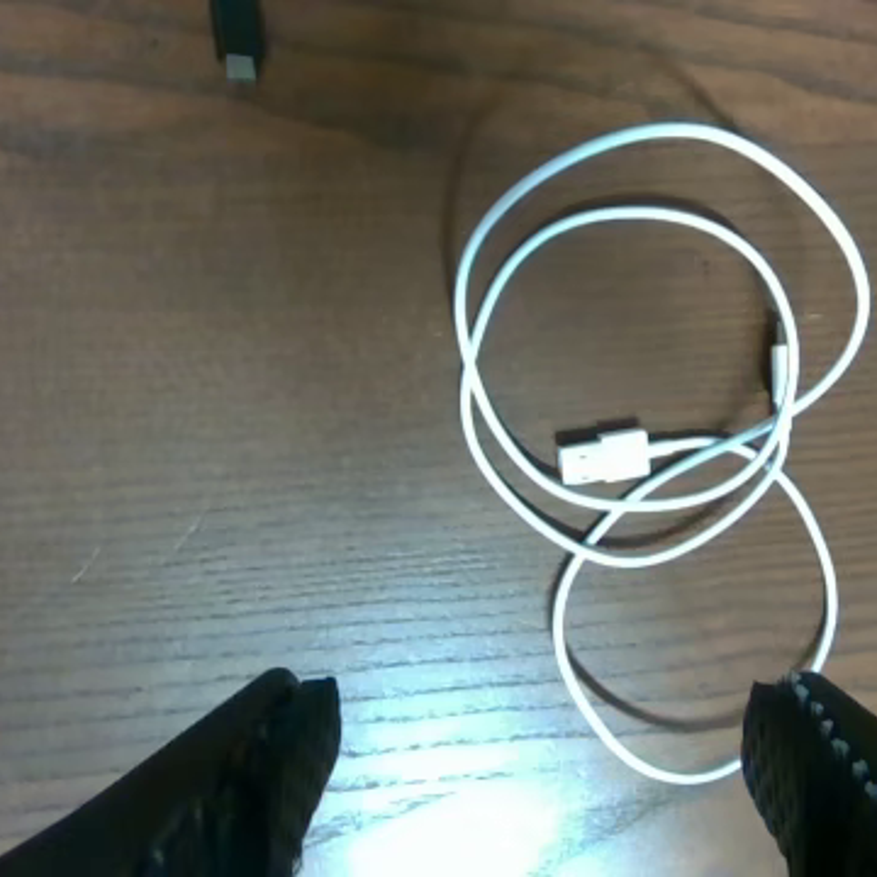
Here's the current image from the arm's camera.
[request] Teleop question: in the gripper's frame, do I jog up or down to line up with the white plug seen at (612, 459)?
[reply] down
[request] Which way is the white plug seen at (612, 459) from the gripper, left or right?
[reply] right
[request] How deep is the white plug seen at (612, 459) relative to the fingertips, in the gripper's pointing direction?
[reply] around 13.1 centimeters
